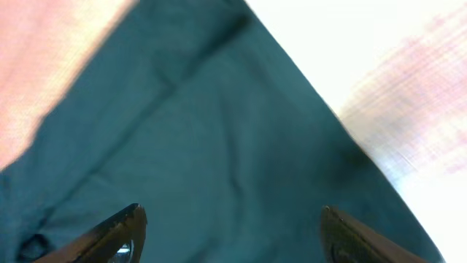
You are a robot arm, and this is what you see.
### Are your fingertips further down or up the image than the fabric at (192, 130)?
The fingertips are further down in the image.

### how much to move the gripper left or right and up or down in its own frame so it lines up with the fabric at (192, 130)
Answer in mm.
Shift 42 mm left and 32 mm down.

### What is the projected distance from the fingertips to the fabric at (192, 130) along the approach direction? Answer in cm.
Still 15.4 cm.

